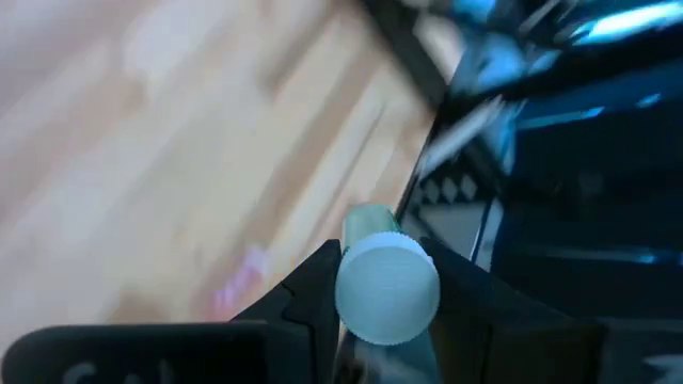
Width-wise, the white cap at pixel [387, 276] comes in at 2 cm.
The white cap at pixel [387, 276] lies at roughly 8 cm from the camera.
